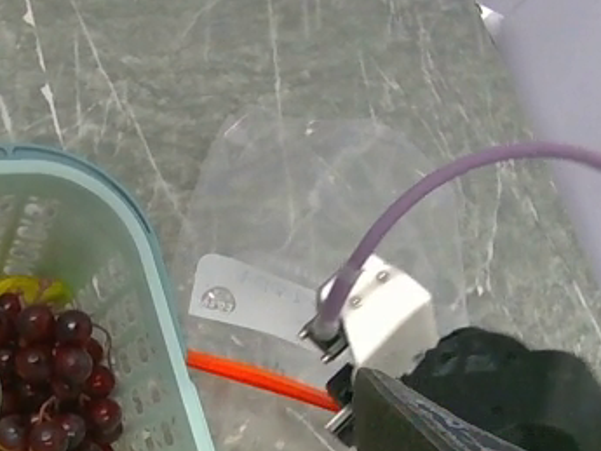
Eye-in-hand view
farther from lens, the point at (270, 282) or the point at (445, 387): point at (270, 282)
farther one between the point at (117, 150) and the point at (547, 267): point at (547, 267)
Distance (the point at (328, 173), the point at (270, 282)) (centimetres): 14.8
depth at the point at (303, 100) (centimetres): 70.3
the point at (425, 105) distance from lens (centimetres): 80.8
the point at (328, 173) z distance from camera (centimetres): 67.8
